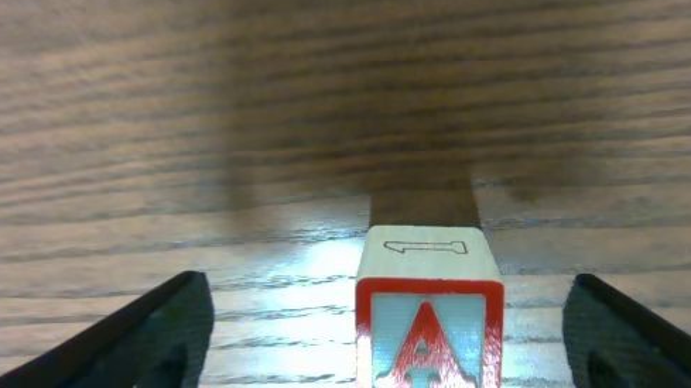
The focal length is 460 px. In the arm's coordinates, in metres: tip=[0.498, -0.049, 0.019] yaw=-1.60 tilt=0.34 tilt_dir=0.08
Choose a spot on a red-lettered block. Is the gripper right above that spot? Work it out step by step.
Red-lettered block: at (428, 289)
Where the gripper would land: (378, 297)
Gap right in the picture ≈ 0.010 m
Gap up in the picture ≈ 0.004 m
Picture right, in the arm's axes = (cos(yaw), sin(yaw)) = (cos(-1.60), sin(-1.60)) = (-0.029, -1.000)
Picture up, in the arm's axes = (-sin(yaw), cos(yaw)) = (1.000, -0.029)
Move = gap right * picture right + gap up * picture up = 0.010 * (-0.029, -1.000) + 0.004 * (1.000, -0.029) = (0.004, -0.010) m
Target = tip + move = (0.498, -0.049) + (0.004, -0.010) = (0.502, -0.059) m
Distance to move = sqrt(0.004^2 + (-0.010)^2) = 0.011 m
Lined up (within 0.02 m)? 0.011 < 0.02, so yes
